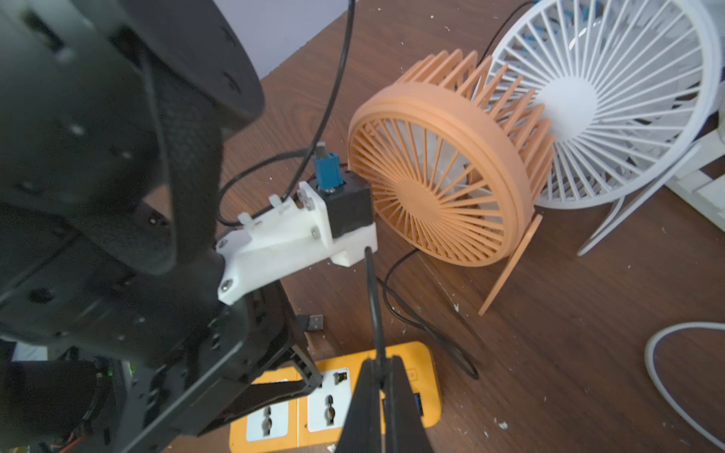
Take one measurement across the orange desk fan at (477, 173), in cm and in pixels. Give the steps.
True size: about 10.9 cm
Endpoints: (389, 86), (535, 230)
Size in the image = sqrt((535 - 389)^2 + (230 - 86)^2) = 205 px
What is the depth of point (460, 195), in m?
0.143
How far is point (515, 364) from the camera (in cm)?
18.9
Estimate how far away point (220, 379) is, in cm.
10.9
